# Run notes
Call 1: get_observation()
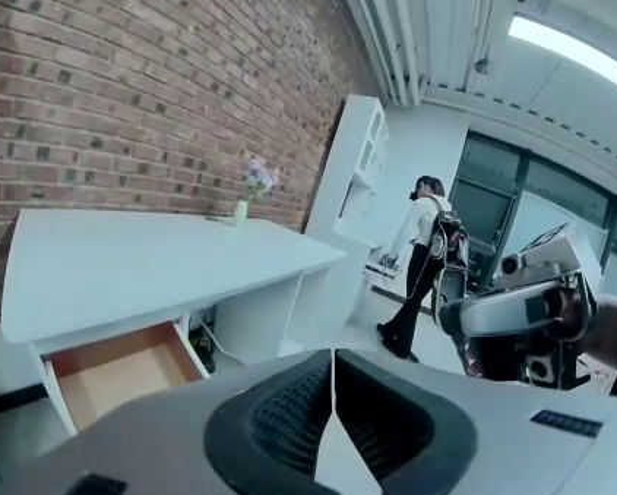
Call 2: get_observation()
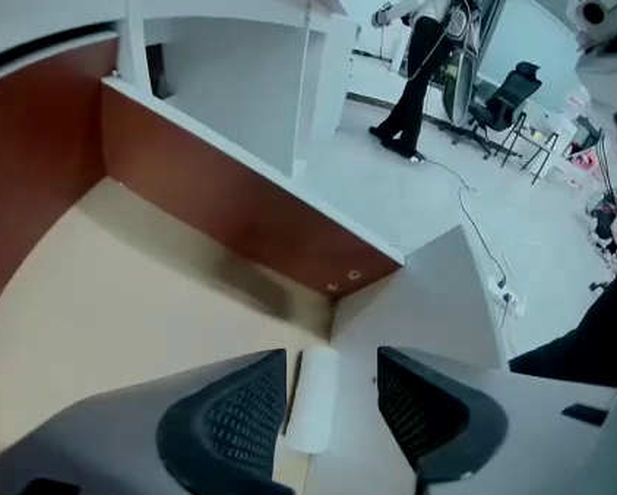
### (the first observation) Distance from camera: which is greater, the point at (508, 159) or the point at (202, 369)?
the point at (508, 159)

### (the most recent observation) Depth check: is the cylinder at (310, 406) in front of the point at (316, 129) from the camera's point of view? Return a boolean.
true

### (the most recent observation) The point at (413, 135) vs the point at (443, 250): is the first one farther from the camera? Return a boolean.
true

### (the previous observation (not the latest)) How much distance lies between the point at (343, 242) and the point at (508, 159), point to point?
~3.07 meters

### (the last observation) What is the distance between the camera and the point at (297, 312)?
~0.23 meters

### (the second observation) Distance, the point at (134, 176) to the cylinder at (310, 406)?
~0.26 meters

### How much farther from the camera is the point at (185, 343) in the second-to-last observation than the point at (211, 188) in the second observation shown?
0.32 meters

